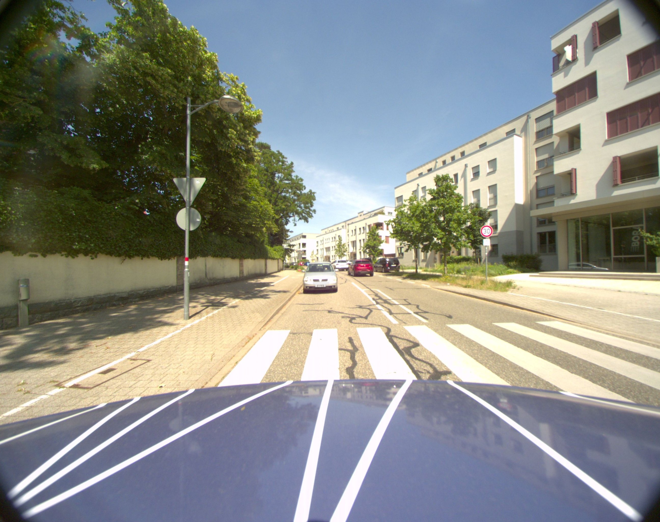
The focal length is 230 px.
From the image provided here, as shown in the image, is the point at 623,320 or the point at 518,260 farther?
the point at 518,260

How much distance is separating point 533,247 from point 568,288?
16420mm

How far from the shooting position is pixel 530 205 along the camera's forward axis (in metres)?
23.9

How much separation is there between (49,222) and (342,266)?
1043 inches

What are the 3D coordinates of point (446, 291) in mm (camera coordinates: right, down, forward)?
(5336, 1302, 10726)

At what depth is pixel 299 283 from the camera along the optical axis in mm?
15702

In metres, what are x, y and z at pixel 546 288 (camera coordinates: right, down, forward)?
(10.00, 1.14, 10.76)

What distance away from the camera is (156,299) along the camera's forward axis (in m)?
8.85

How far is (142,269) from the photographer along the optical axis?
8368 mm

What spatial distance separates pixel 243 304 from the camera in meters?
8.20

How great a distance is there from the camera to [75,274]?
6419mm

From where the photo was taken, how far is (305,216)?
33818 millimetres

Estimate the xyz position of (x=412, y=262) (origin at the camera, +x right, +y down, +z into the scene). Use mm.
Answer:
(12834, -185, 36438)

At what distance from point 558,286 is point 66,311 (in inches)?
742

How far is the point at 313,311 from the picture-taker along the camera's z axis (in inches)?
299

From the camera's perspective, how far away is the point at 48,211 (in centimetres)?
567

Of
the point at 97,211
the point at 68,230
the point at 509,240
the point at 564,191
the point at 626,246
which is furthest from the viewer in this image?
the point at 509,240

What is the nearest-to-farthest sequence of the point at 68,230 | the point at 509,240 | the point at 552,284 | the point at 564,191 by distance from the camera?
the point at 68,230 → the point at 552,284 → the point at 564,191 → the point at 509,240

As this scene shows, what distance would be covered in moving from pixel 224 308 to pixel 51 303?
4.02 metres

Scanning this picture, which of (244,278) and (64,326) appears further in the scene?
(244,278)

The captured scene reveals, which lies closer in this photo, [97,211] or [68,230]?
[68,230]

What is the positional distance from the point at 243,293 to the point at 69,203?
6.17 meters

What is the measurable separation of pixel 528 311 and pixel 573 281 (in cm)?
934
